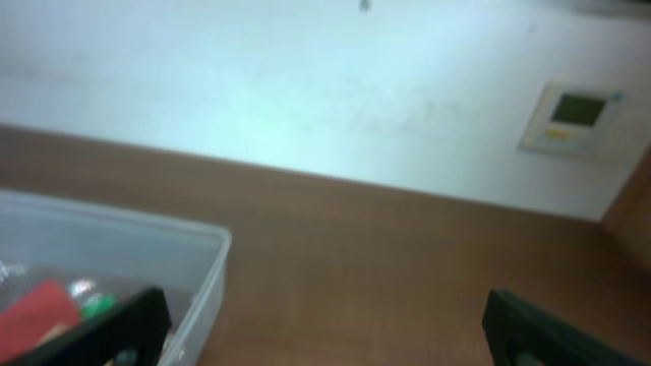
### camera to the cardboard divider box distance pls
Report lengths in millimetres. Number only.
Not visible

### Depth estimate for the point at (383, 102), please. Report lengths in millimetres. Number only.
629

### How far from the camera would you say the point at (113, 260) is, in millimetres? Number only.
396

### Is there a small wall panel in view? (Y/N)
Y

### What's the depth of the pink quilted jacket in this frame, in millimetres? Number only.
Not in this picture

### Where in the image do you see the white wall, and how far from the camera (in millimetres)?
(306, 81), 625 millimeters

